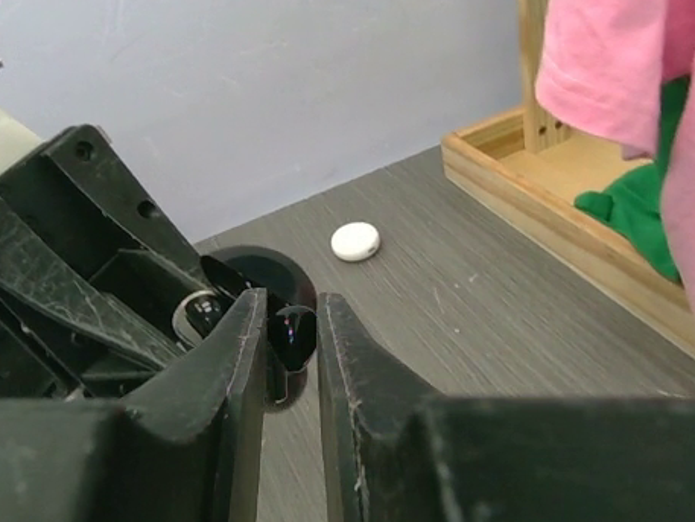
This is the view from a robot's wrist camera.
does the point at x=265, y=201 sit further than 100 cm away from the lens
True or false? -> false
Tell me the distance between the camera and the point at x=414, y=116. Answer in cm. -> 78.4 cm.
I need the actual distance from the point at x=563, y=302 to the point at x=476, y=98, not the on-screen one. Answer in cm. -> The distance is about 39.3 cm.
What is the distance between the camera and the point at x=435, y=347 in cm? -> 49.0 cm, roughly.
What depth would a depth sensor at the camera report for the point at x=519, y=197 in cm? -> 56.2 cm or so.
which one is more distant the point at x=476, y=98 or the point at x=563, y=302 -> It would be the point at x=476, y=98.
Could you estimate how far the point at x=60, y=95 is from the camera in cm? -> The depth is 61.4 cm.
